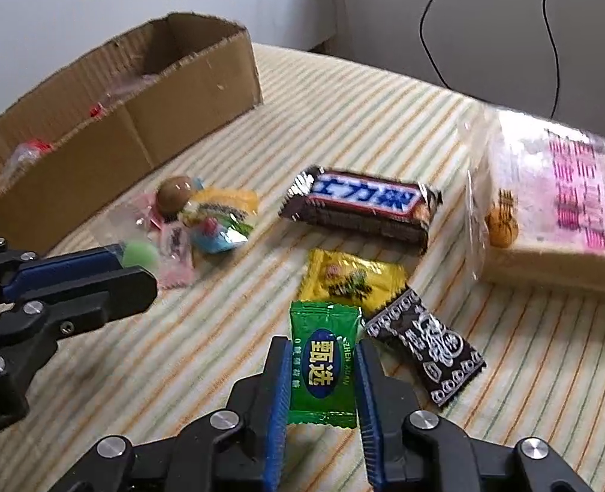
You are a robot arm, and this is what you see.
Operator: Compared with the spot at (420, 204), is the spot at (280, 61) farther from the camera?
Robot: yep
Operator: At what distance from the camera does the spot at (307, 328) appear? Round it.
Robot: approximately 12 centimetres
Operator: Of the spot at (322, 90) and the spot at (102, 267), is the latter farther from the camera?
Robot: nope
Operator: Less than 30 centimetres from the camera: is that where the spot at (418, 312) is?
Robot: yep
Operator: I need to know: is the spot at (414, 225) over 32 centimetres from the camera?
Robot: nope
